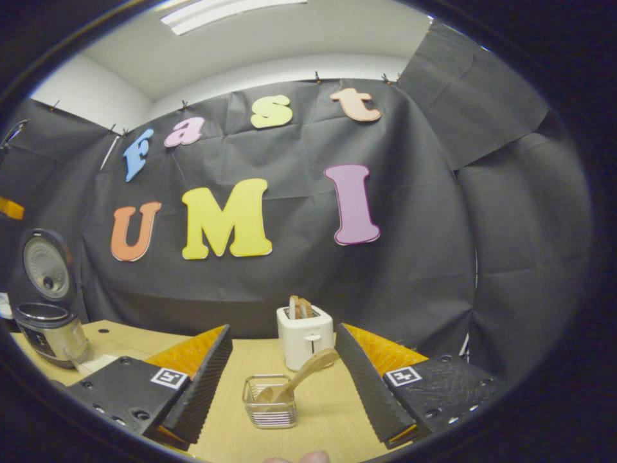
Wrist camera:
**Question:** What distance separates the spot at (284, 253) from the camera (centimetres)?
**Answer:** The camera is 66.1 cm from the spot at (284, 253).

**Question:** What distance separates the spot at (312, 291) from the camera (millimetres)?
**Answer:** About 649 mm.

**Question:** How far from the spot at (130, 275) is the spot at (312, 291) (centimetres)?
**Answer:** approx 76.7 cm

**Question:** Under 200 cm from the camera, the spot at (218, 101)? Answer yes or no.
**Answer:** Yes.

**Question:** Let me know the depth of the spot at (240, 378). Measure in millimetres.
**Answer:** 364 mm from the camera.

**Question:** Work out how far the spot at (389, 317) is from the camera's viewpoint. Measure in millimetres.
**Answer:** It's 630 mm away.

